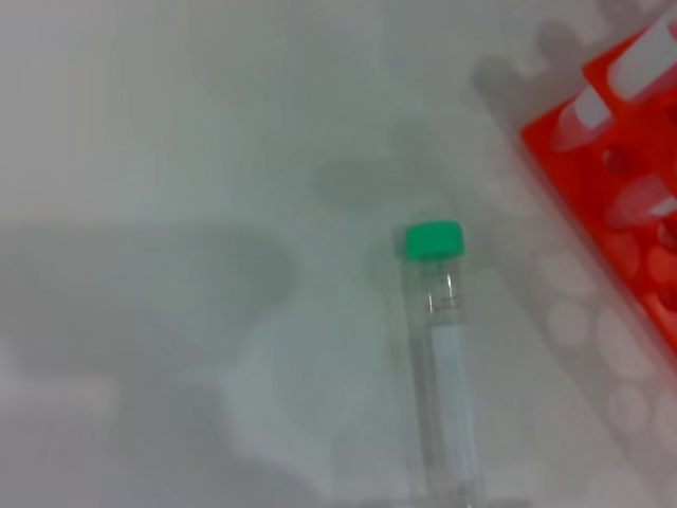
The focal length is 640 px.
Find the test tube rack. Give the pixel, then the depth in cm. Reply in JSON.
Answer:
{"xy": [588, 181], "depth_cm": 25.1}

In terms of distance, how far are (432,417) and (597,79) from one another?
0.127 m

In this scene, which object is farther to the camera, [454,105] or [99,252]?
[454,105]

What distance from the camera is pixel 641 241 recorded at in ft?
0.801

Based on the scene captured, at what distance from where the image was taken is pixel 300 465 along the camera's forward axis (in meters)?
0.219

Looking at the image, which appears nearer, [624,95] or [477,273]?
[624,95]

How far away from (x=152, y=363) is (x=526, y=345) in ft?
0.448

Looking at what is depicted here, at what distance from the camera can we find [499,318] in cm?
24.6

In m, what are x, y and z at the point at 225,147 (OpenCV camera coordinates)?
(-0.040, -0.041, 0.242)

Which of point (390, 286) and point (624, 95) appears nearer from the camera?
point (624, 95)

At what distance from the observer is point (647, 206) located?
22.3cm

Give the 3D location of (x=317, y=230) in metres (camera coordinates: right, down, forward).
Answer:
(-0.005, -0.010, 0.241)

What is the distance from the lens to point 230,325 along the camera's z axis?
0.226m

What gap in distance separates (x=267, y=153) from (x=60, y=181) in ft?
0.241

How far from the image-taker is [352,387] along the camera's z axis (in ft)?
0.751

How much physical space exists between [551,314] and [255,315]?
11.4 centimetres

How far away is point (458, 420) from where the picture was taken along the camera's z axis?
23.3 centimetres

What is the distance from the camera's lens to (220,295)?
0.748ft
